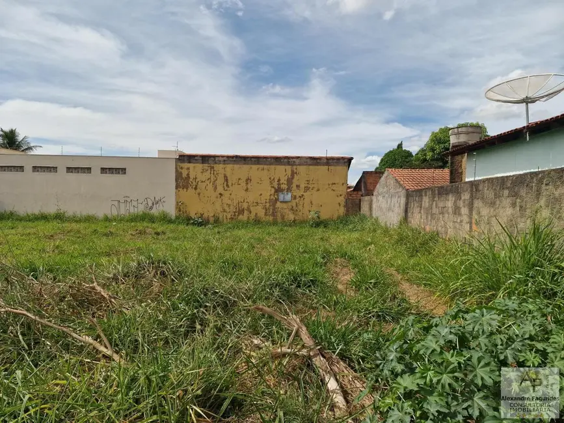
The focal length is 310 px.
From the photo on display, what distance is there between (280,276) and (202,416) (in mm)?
2290

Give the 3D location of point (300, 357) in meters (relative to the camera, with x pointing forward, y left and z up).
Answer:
(2.18, -0.13, -1.04)

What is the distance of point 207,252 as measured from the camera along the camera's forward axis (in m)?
5.62

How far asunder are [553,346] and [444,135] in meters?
21.4

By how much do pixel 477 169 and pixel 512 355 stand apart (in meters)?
9.64

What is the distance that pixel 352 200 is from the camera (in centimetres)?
1310

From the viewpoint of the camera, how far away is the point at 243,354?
2.19 meters

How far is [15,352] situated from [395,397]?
8.40 ft

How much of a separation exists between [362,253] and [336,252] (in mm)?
509

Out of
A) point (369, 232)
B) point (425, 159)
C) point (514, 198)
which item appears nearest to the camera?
point (514, 198)

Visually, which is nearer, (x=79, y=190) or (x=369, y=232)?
(x=369, y=232)

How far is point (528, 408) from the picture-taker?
1321 mm

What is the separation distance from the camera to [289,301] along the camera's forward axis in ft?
11.4

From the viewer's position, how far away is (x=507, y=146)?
26.9 ft

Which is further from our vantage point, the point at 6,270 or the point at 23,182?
the point at 23,182

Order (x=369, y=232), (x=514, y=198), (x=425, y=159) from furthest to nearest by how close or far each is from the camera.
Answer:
(x=425, y=159) → (x=369, y=232) → (x=514, y=198)

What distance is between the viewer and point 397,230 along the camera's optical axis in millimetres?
7699

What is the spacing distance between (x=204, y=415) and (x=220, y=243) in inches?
209

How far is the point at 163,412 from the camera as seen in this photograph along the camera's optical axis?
161 cm

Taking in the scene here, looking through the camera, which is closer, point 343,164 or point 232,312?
point 232,312

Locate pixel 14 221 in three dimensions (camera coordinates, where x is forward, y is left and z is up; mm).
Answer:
(11211, 9799, -370)

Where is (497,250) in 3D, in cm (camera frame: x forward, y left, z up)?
(389, -274, -49)

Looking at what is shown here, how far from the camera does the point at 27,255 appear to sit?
5.34 metres
